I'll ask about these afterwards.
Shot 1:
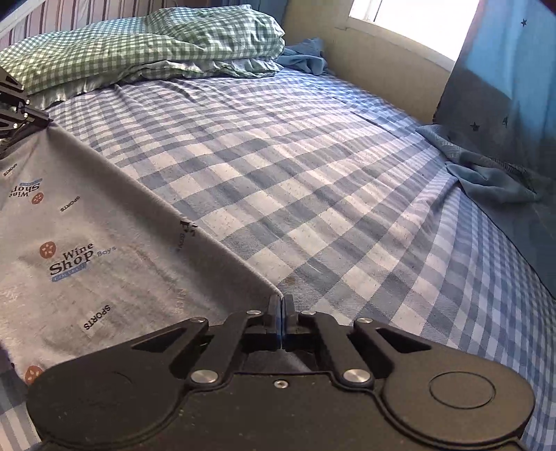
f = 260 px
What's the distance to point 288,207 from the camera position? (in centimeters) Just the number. 27.5
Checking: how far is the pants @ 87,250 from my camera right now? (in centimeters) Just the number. 16.2
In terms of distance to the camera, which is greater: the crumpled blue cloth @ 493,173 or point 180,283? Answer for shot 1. crumpled blue cloth @ 493,173
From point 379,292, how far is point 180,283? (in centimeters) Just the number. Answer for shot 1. 17.3
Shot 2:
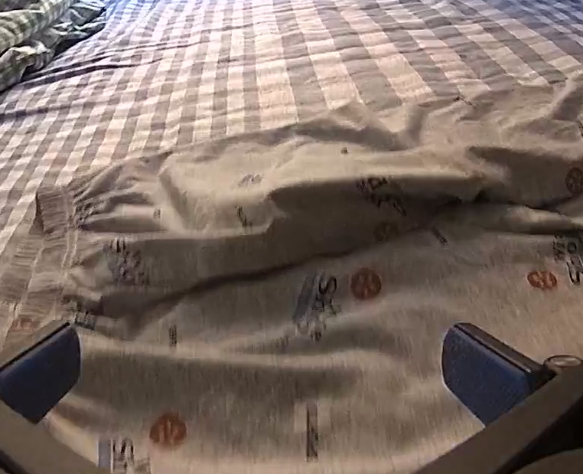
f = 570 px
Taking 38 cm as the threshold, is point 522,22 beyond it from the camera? yes
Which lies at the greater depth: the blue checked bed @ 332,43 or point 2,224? blue checked bed @ 332,43
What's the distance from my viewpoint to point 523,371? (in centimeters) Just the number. 10.3
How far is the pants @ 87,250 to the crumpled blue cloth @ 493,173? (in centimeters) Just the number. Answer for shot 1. 74.9
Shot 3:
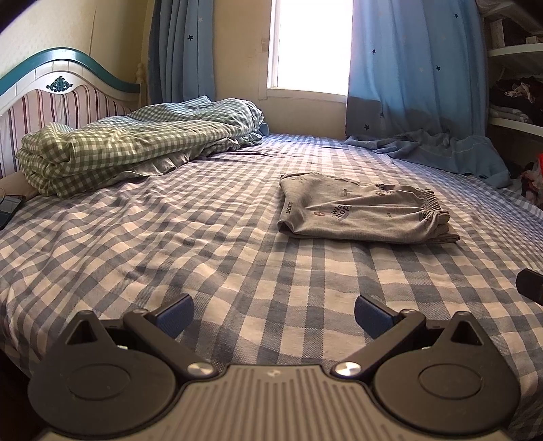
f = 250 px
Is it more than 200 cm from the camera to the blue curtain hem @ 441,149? no
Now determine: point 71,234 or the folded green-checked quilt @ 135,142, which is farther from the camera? folded green-checked quilt @ 135,142
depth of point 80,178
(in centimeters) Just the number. 44.0
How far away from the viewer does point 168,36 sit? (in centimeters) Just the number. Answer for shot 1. 45.5
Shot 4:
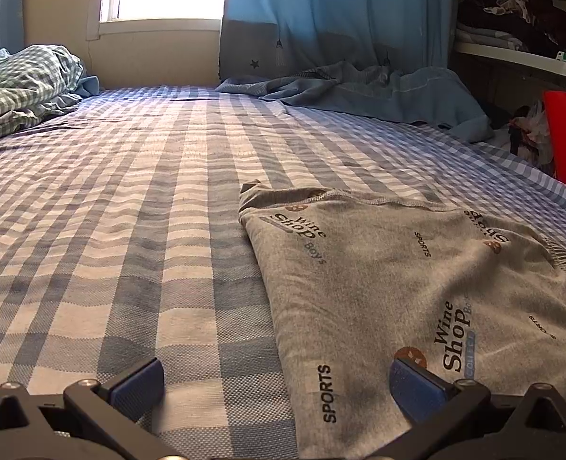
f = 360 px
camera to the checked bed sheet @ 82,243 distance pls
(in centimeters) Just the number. 23.0
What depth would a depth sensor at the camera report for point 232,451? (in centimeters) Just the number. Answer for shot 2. 22.9
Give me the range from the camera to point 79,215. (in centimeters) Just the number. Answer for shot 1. 17.7
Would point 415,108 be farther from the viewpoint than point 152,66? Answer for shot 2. no
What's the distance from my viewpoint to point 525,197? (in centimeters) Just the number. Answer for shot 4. 54.4
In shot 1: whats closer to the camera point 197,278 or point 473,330 point 197,278
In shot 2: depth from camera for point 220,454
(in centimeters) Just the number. 22.8
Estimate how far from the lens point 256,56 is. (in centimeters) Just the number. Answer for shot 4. 128.9
